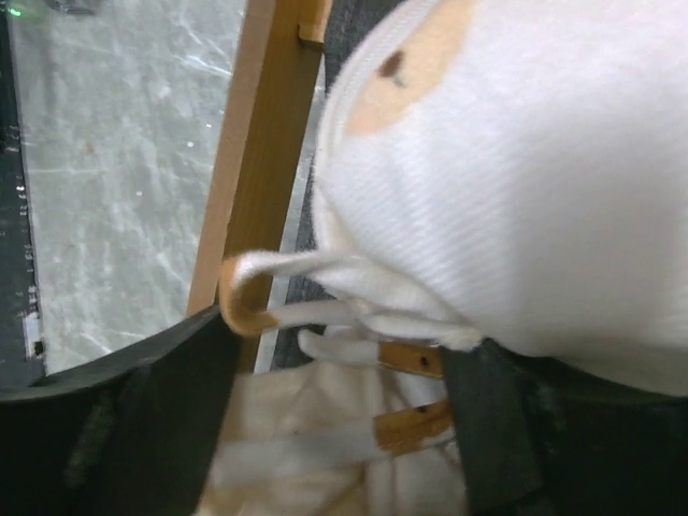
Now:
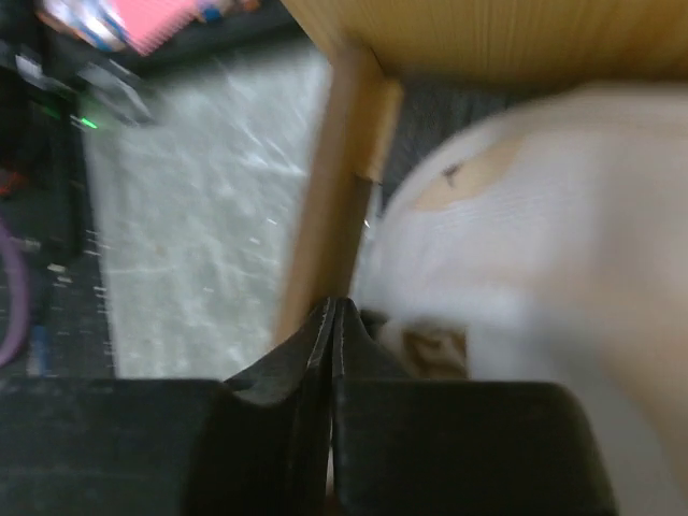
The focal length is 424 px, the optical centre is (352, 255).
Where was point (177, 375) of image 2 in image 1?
[103, 281]
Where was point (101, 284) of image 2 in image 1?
[24, 184]
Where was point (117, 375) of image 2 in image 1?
[38, 281]
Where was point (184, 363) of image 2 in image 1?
[110, 269]
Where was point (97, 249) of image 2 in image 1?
[20, 147]
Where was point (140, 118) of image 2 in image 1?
[75, 8]
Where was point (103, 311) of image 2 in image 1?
[26, 213]
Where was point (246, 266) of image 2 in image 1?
[180, 170]
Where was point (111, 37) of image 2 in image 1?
out of view
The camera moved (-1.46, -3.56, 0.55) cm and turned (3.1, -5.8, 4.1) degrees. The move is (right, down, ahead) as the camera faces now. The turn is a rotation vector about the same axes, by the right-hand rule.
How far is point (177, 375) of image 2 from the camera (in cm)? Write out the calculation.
In image 1: (103, 281)
Lens distortion: small
Corrected for the turn = (103, 281) rotated by (-3.1, 5.8, -4.1) degrees = (160, 318)
Shift in y = 318 - 375 = -57 px
Pixels from centre = 318 - 255 = 63 px
Depth = (focal length * move down - pixels from centre * move ahead) / shift = (424 * (-3.56) - 63 * 0.55) / (-57) = (-1509.44 - 34.65) / (-57) = -1544.09 / (-57) = 27.1 cm
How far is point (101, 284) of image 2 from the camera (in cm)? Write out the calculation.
In image 1: (24, 184)
Lens distortion: small
Corrected for the turn = (24, 184) rotated by (-3.1, 5.8, -4.1) degrees = (86, 232)
Shift in y = 232 - 284 = -52 px
Pixels from centre = 232 - 255 = -23 px
Depth = (focal length * move down - pixels from centre * move ahead) / shift = (424 * (-3.56) - (-23) * 0.55) / (-52) = (-1509.44 - (-12.65)) / (-52) = -1496.79 / (-52) = 28.8 cm
